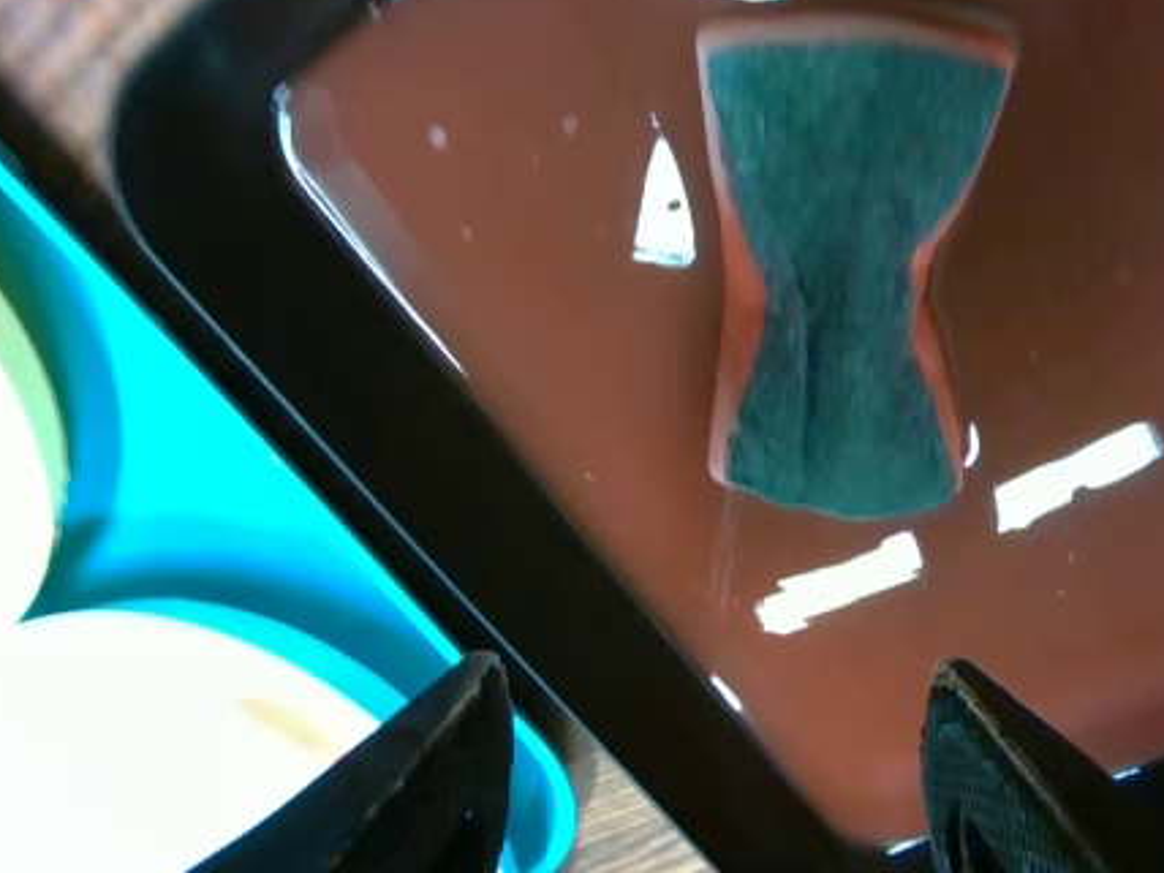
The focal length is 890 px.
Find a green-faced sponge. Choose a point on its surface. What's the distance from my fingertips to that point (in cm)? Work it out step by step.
Where the fingertips would meet: at (711, 704), depth ≈ 9.5 cm
Green-faced sponge: at (844, 303), depth ≈ 15.6 cm
Forward = object depth − fingertip depth = 15.6 − 9.5 = 6.1 cm
Right of the fingertips ≈ 2.3 cm
Down from the fingertips ≈ -4.8 cm
Straight-line distance = √(forward² + right² + down²) = √(6.1² + 2.3² + (-4.8)²) = 8.1 cm
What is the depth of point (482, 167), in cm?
18.5
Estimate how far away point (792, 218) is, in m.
0.15
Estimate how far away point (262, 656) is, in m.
0.24
